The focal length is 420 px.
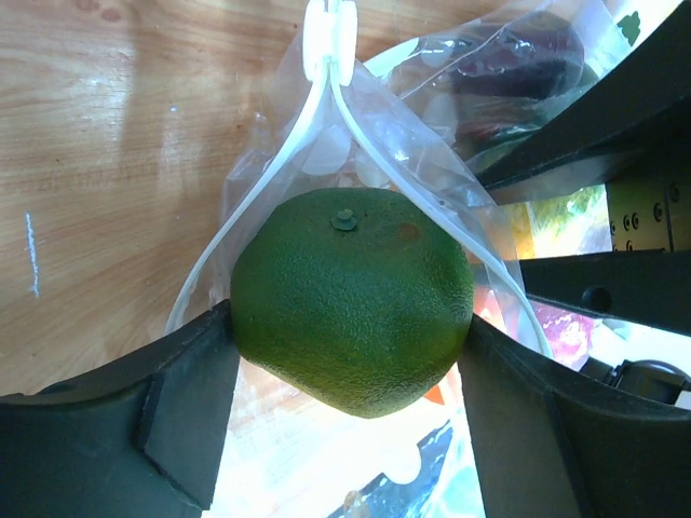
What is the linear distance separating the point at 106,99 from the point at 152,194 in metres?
0.027

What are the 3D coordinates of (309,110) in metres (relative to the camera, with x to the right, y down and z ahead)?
(-0.011, -0.041, 0.113)

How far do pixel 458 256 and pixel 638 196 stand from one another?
0.077 m

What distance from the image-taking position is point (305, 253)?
0.362 feet

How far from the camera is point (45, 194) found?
0.339ft

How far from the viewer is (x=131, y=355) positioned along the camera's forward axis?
9.4 cm

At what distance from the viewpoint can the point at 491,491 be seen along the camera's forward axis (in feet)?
0.344

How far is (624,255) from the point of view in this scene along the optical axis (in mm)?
119

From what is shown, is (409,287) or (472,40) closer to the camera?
(409,287)

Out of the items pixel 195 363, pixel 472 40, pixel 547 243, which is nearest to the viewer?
pixel 195 363

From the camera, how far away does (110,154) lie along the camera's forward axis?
0.110 metres

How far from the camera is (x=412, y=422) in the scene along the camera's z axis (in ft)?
1.005

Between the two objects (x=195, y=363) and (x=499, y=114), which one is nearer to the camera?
(x=195, y=363)

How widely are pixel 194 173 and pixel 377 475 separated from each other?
0.254m

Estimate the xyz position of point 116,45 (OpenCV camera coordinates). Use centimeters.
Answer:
(-5.8, -5.4, 10.3)

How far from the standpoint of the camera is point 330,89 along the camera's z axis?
114mm

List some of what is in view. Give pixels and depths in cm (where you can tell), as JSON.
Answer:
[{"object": "white zip strip", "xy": [260, 183]}, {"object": "green fruit", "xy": [351, 303], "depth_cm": 10.6}, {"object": "zip-top bag", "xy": [432, 120]}]

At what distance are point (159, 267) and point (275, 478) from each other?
138 millimetres
